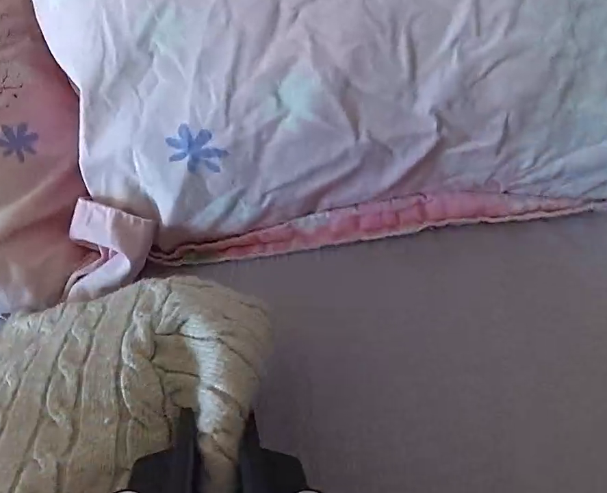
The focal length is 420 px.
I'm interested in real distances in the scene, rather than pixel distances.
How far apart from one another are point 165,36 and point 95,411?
0.14 m

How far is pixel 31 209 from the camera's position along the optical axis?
209 millimetres

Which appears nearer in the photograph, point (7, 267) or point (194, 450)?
point (194, 450)

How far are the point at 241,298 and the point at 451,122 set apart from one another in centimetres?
10.4

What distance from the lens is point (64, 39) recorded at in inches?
6.10

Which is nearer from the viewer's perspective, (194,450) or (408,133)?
(194,450)

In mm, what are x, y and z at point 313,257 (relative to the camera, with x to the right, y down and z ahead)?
(5, 5, 208)

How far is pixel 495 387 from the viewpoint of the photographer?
13.8 cm

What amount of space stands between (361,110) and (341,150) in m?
0.02

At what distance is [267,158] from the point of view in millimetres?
169

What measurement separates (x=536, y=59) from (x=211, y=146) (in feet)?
0.44

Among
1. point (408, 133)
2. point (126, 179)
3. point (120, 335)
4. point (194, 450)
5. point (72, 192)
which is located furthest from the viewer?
point (72, 192)

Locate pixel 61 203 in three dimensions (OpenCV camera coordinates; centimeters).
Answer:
(-14.1, -3.1, 22.2)

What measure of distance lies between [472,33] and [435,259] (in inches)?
4.01

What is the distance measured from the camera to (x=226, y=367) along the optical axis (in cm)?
11.1

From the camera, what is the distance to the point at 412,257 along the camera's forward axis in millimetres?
194

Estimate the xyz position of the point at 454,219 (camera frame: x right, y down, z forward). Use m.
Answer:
(0.074, -0.015, 0.197)

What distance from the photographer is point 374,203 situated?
0.639 ft

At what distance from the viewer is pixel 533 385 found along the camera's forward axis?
13.4 cm

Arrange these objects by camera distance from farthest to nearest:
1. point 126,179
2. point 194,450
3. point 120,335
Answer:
1. point 126,179
2. point 120,335
3. point 194,450

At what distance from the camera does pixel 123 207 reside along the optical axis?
200mm

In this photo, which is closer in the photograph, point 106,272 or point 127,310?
point 127,310

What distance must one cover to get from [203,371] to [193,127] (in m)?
0.10
